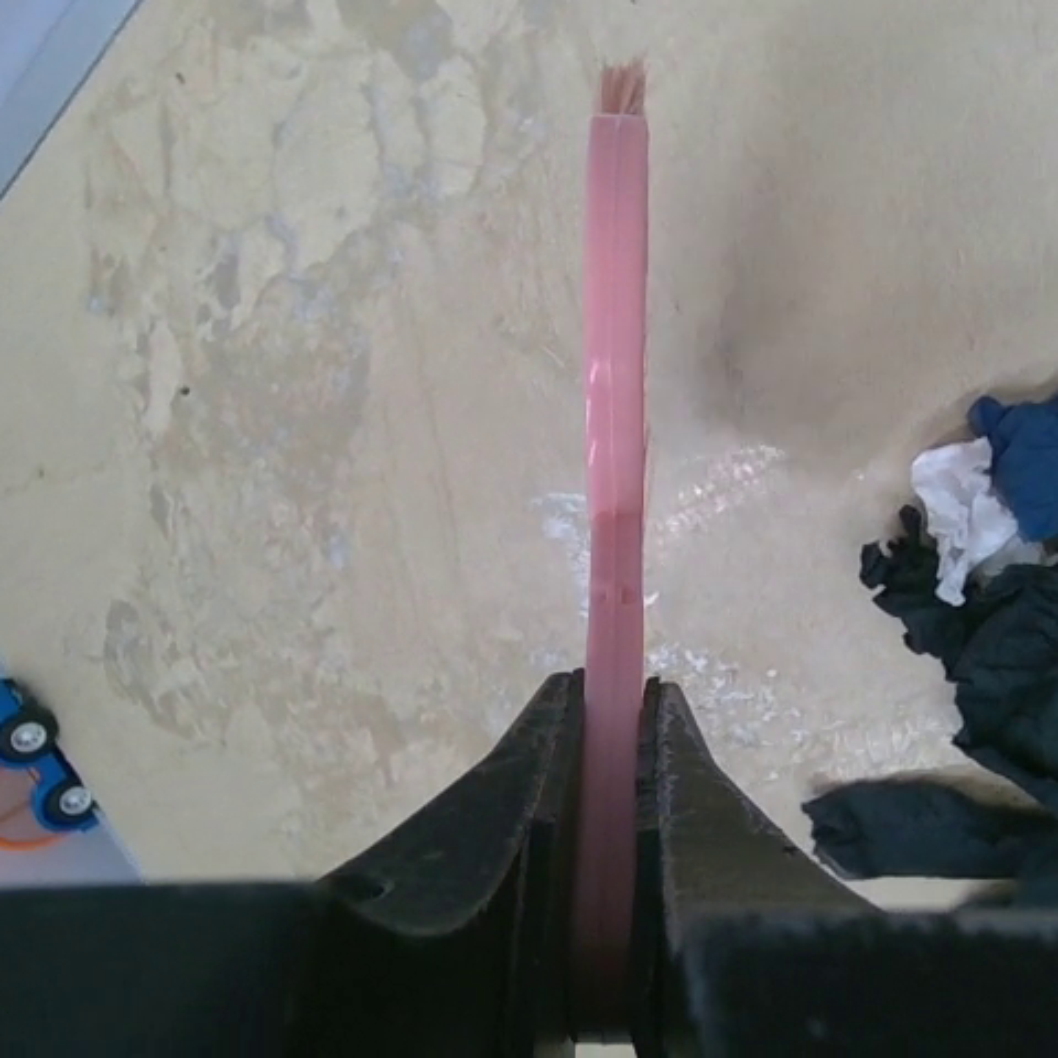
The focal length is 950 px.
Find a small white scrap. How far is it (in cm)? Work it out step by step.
Position in the image: (966, 512)
Edge pixels: (930, 449), (984, 563)
Apparent size = √((984 − 930)² + (563 − 449)²) = 126 px
Physical size ≈ 3.6 cm
Depth = focal length × physical size ÷ apparent size = 950 × 3.6 ÷ 126 = 27.1 cm
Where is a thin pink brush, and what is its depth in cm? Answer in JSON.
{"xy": [616, 131], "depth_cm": 15.8}
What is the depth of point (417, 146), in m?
0.322
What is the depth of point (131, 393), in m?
0.407
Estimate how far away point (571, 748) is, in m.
0.111
